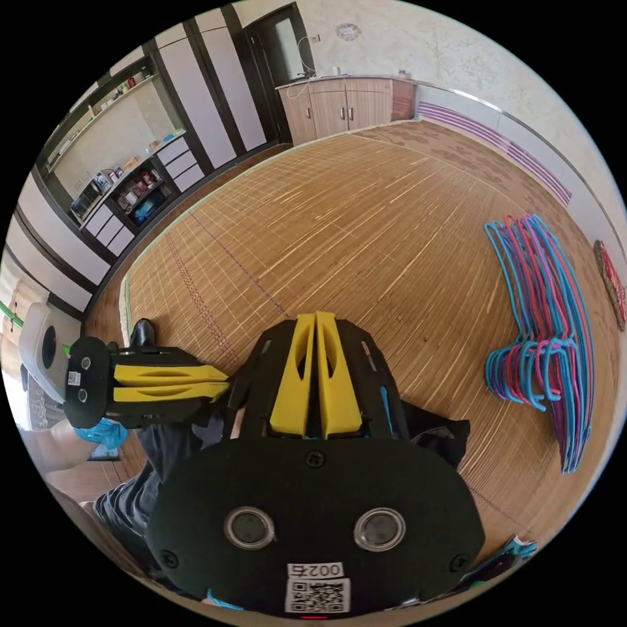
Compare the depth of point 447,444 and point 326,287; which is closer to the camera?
point 447,444

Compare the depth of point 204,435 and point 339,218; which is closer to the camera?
point 204,435

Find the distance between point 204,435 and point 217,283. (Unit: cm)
32.4 centimeters

